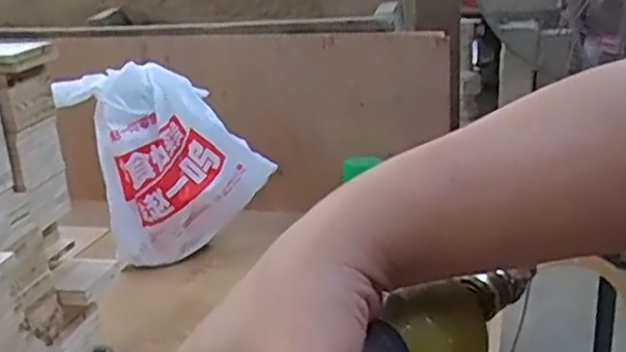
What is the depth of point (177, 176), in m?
0.893
